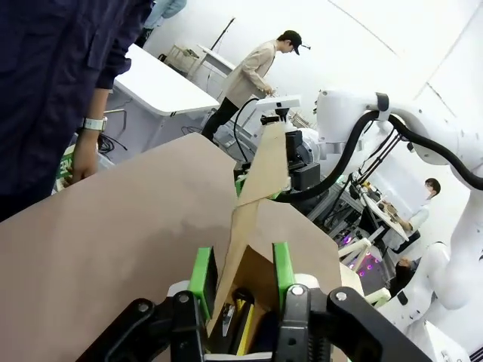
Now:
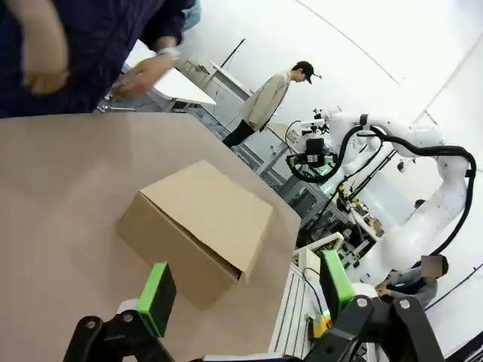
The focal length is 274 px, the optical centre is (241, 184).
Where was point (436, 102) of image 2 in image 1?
[438, 74]
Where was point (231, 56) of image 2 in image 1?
[221, 38]
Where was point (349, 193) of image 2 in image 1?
[358, 176]
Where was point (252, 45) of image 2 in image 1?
[242, 24]
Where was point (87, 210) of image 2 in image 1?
out of view
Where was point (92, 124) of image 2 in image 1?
[75, 207]
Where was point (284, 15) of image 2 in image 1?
out of view
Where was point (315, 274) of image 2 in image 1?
hidden
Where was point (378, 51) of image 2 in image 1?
[376, 23]
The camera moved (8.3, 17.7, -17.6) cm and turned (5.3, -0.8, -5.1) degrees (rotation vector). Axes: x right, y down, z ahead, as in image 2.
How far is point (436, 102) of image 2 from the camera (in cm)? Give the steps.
In image 1: (438, 74)
Lens distortion: too large to triangulate
Estimated depth ≈ 318.5 cm
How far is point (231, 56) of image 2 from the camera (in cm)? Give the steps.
In image 1: (221, 38)
Lens distortion: too large to triangulate
Estimated depth ≈ 400.1 cm
